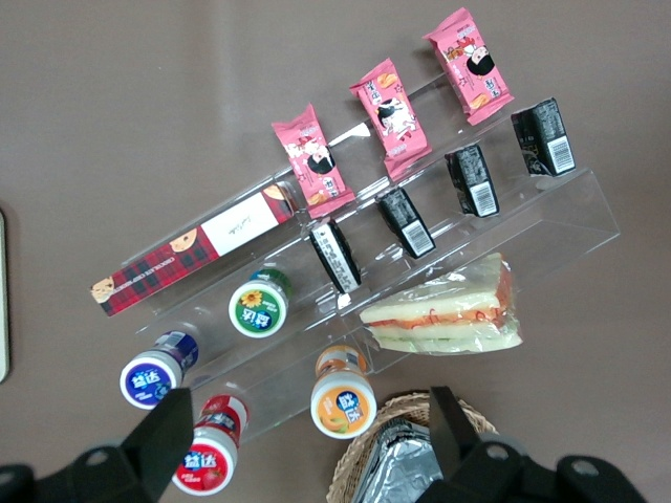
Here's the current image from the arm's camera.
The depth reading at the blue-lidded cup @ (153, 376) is 39 cm.
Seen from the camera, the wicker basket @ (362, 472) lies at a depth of 52 cm.
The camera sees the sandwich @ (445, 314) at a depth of 33 cm.
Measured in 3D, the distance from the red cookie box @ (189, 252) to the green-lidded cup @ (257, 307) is 11 cm.
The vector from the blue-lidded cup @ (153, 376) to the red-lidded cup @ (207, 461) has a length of 10 cm.
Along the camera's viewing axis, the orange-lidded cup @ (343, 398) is 33 cm out.
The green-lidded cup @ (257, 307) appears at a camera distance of 38 cm.
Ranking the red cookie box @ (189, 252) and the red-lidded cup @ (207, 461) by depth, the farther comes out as the red cookie box.
